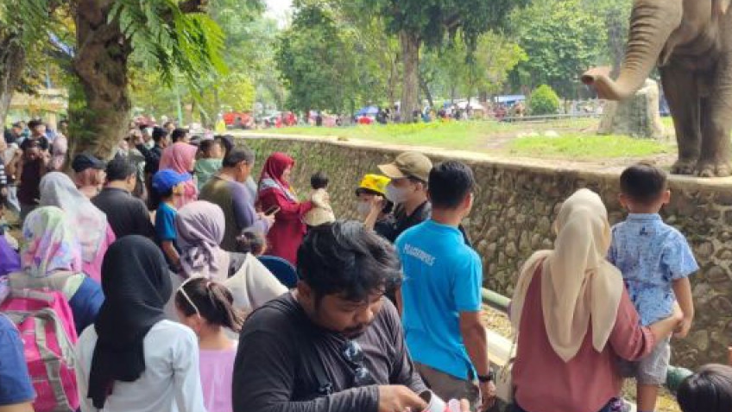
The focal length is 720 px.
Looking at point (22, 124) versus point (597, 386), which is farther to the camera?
point (22, 124)

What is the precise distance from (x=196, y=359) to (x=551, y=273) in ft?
4.14

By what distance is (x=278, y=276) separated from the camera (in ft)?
13.3

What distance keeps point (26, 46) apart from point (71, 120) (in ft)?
2.31

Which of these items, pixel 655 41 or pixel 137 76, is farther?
pixel 137 76

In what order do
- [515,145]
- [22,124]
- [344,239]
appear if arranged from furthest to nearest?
1. [22,124]
2. [515,145]
3. [344,239]

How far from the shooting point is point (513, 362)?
2.88m

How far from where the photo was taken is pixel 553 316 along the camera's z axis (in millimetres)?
2524

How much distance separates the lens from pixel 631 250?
3036 mm

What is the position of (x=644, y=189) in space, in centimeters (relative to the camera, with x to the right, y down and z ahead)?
(119, -7, 297)

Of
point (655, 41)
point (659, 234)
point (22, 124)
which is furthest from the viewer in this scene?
point (22, 124)

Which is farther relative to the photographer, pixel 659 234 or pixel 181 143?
pixel 181 143

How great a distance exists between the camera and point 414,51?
75.6 feet

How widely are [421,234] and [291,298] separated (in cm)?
123

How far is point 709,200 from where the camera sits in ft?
19.0

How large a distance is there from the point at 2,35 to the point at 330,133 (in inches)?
307

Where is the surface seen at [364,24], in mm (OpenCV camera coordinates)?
(-28, -6519, 25795)

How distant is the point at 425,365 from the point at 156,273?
4.06 ft

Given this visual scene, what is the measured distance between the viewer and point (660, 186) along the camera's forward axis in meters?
2.97

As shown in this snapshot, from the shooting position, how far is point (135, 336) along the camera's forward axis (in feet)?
7.87

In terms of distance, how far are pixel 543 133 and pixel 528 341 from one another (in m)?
11.6

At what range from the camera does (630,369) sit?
2814 mm

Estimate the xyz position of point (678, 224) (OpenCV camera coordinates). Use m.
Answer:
(2.74, 0.16, 6.10)
